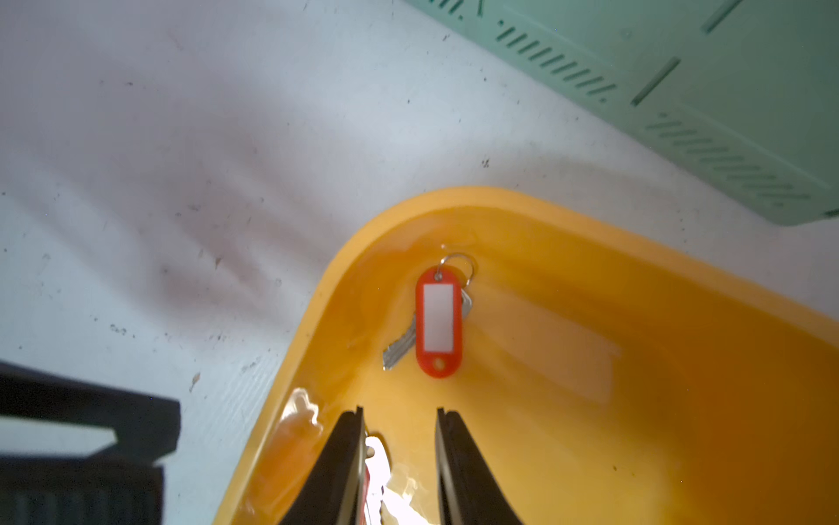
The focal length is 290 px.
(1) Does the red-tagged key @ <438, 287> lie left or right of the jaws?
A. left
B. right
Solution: B.
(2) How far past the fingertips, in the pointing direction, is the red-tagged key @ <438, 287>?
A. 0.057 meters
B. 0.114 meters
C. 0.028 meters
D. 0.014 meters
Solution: A.
